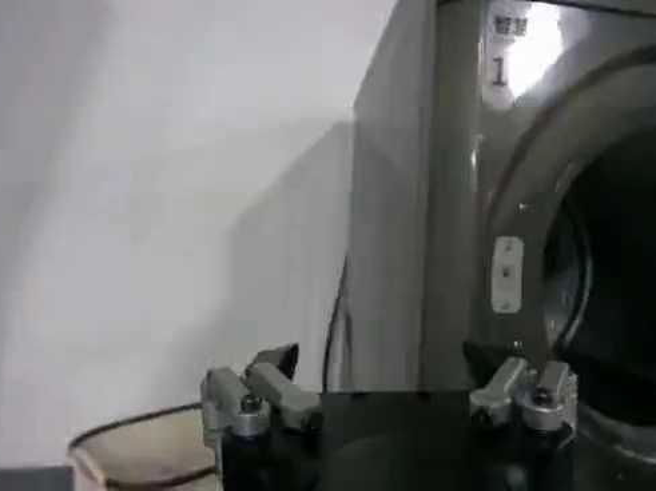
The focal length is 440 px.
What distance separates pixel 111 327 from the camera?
1143mm

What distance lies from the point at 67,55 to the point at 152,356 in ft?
2.573

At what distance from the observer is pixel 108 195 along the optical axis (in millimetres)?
1148

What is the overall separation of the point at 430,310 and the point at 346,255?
2.359ft

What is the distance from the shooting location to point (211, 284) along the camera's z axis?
1.171m

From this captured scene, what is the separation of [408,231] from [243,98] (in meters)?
0.822

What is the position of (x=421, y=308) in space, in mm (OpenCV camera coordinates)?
(104, 70, 480)

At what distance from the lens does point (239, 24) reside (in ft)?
3.924

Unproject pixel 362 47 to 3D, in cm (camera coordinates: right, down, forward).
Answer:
(10.1, -56.2, 124.1)

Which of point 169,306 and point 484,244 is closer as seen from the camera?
point 484,244

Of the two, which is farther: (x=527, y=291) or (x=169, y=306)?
(x=169, y=306)

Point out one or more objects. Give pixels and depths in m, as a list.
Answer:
- dryer (460, 200): 0.468 m

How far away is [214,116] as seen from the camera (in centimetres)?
118.0

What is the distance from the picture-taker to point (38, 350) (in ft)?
3.701

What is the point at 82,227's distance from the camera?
3.745 ft

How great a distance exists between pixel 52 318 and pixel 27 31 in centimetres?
70.7

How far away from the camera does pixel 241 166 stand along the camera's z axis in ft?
3.890
